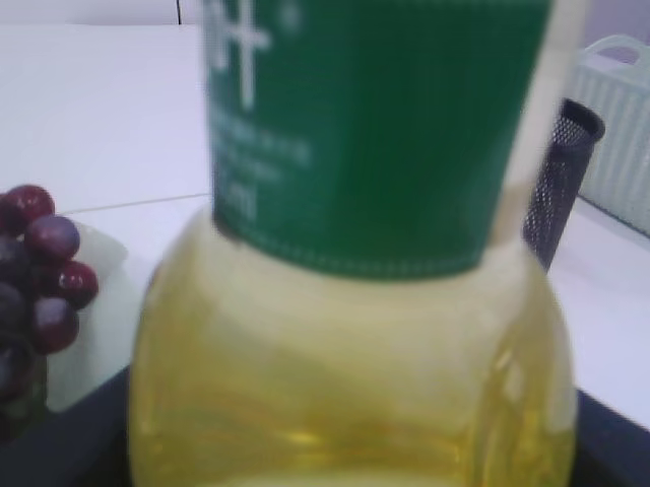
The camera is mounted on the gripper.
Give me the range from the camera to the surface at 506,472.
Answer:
9.7 cm
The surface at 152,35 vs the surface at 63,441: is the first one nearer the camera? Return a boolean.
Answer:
false
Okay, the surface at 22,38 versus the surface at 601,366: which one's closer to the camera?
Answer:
the surface at 601,366
